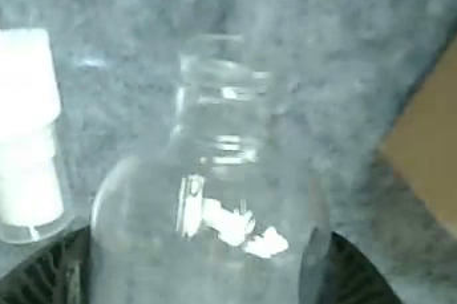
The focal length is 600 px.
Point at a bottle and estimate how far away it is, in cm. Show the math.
Location: (210, 231)
Endpoints: (95, 241), (326, 254)
Apparent size = sqrt((326 - 95)^2 + (254 - 241)^2) = 231 px
Physical size: about 4.3 cm
Distance from the camera = focal length * physical size / apparent size = 600 * 4.3 / 231 = 11.2 cm
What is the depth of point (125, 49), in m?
0.127
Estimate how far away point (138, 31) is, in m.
0.125
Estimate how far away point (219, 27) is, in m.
0.125
